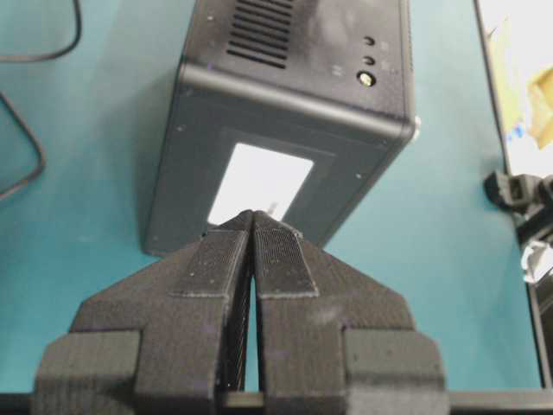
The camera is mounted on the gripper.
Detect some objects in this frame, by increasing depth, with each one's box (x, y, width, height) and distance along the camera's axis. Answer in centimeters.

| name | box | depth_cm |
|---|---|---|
| black clamp | [32, 212, 417, 203] | 6.9 |
| black metal box | [145, 0, 271, 255] | 26.0 |

